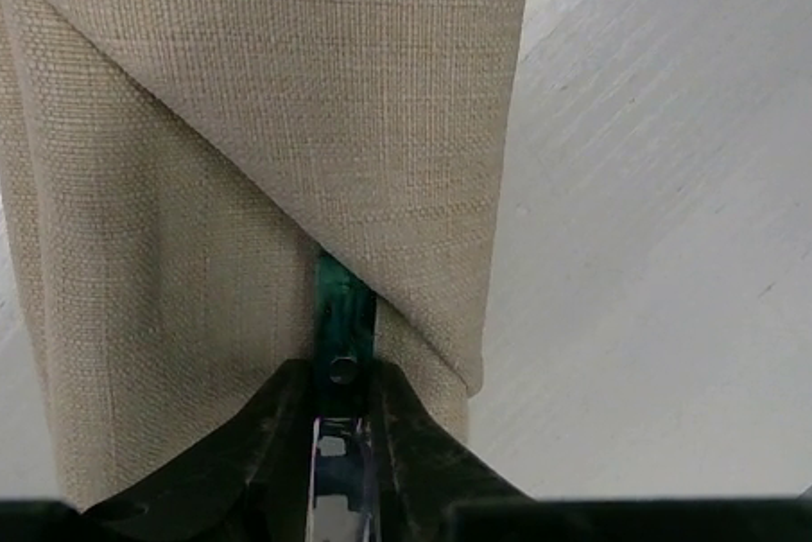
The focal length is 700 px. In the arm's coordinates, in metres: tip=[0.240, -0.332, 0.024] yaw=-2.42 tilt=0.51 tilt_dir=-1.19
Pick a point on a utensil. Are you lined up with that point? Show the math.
Utensil: pixel (339, 304)
Spot straight below the gripper: (341, 371)
Error right in the picture ≈ -0.001 m
Error up in the picture ≈ 0.020 m
Picture right, in the arm's axes = (cos(yaw), sin(yaw)) = (cos(-2.42), sin(-2.42)) = (-0.751, -0.661)
Picture up, in the arm's axes = (-sin(yaw), cos(yaw)) = (0.661, -0.751)
Move = error right × picture right + error up × picture up = -0.001 × (-0.751, -0.661) + 0.020 × (0.661, -0.751) = (0.014, -0.014) m
New position = tip + move = (0.240, -0.332) + (0.014, -0.014) = (0.254, -0.346) m
Length of the move = √(0.014² + (-0.014)²) = 0.01980 m
Lined up (within 0.02 m)? 0.01980 < 0.02, so yes
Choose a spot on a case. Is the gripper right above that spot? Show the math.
Case: pixel (255, 70)
Spot straight below the gripper: (341, 371)
Error right in the picture ≈ -0.014 m
Error up in the picture ≈ 0.064 m
Picture right, in the arm's axes = (cos(yaw), sin(yaw)) = (cos(-2.42), sin(-2.42)) = (-0.751, -0.661)
Picture up, in the arm's axes = (-sin(yaw), cos(yaw)) = (0.661, -0.751)
Move = error right × picture right + error up × picture up = -0.014 × (-0.751, -0.661) + 0.064 × (0.661, -0.751) = (0.053, -0.039) m
New position = tip + move = (0.240, -0.332) + (0.053, -0.039) = (0.293, -0.371) m
Length of the move = √(0.053² + (-0.039)²) = 0.066 m
Lined up (within 0.02 m)? 0.066 ≥ 0.02, so no
